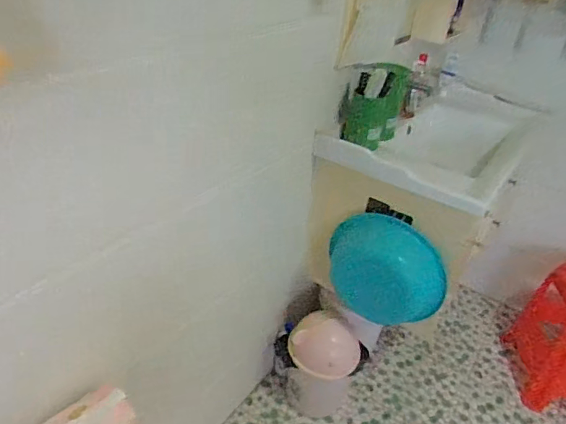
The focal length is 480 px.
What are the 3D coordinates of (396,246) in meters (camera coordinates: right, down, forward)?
(0.308, 0.095, 1.316)

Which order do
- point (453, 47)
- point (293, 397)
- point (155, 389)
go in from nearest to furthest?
point (155, 389) → point (293, 397) → point (453, 47)

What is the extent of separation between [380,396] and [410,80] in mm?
1088

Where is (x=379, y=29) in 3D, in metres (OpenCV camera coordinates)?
(0.310, -0.585, 1.554)

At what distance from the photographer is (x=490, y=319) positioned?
2030mm

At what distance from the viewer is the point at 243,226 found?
1471 mm

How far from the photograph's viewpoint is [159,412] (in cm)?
142.2

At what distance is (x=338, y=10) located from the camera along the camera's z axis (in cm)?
118.3

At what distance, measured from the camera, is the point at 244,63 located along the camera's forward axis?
127.3cm

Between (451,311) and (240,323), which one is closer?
(240,323)

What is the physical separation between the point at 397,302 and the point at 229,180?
0.595 meters

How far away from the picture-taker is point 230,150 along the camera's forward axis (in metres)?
1.390

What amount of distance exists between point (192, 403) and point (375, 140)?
3.143 feet

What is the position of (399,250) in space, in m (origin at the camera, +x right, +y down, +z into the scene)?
(0.316, 0.103, 1.313)

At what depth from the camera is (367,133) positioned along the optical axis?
4.375 ft

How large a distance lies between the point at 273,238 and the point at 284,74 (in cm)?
49.6

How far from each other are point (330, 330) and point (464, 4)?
1.241 metres

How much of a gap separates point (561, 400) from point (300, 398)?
94.0 cm

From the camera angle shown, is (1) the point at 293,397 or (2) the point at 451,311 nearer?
(1) the point at 293,397

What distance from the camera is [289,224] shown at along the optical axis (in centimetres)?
146.9

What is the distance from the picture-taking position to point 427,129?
1.790 meters

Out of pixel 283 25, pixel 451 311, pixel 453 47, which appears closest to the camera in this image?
pixel 283 25

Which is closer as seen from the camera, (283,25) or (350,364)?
(283,25)
